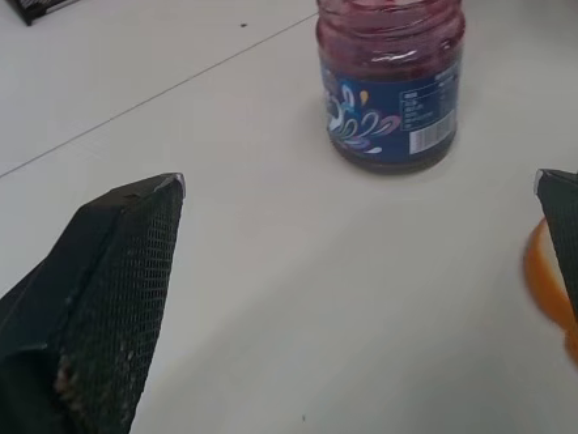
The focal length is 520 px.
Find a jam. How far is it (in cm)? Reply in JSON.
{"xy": [390, 26], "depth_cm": 17.3}
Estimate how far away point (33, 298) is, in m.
0.060
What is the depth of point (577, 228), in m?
0.090
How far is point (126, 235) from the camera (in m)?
0.074
